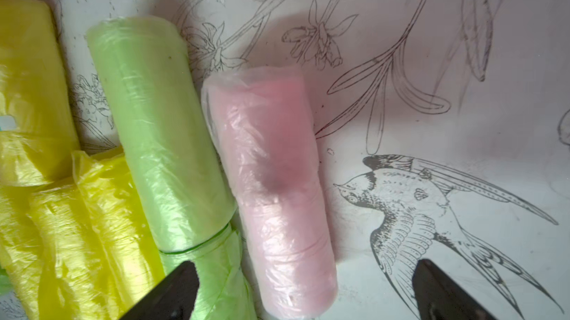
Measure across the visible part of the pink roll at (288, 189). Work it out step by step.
Real size ≈ 4.9 cm
Edges: (237, 202), (319, 182)
Apparent size = √((319 - 237)² + (202 - 182)²) = 84 px
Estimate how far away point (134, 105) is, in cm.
14.3
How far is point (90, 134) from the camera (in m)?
0.216
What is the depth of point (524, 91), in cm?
12.4
